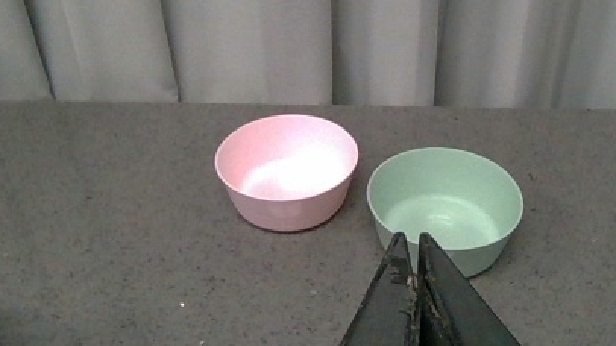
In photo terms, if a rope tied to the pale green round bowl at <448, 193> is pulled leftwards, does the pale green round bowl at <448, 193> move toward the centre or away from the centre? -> toward the centre
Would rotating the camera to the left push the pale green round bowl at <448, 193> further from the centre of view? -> yes
